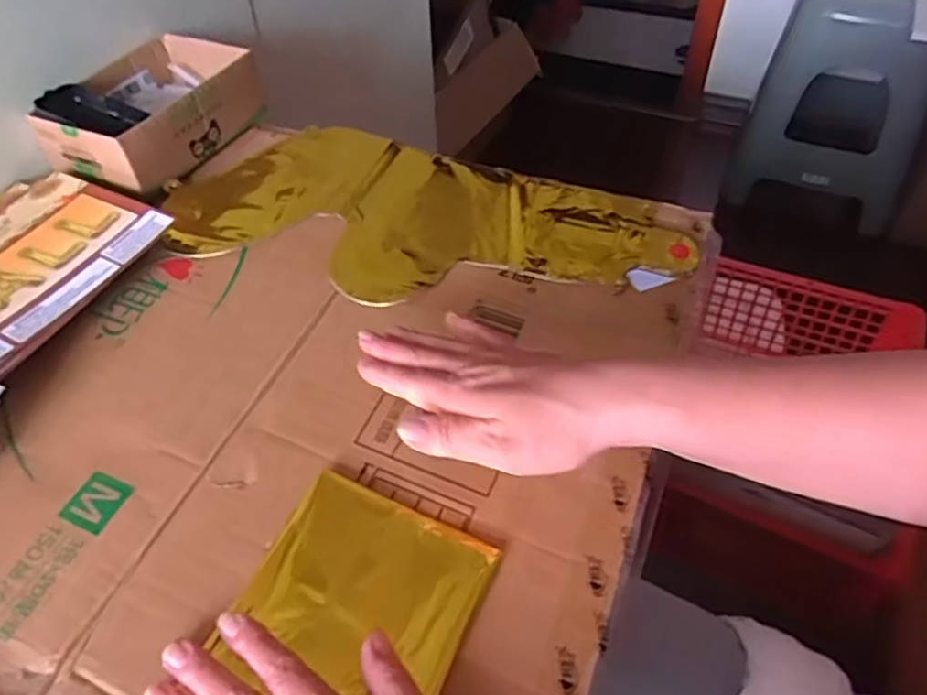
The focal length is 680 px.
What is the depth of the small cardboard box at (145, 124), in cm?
67.1
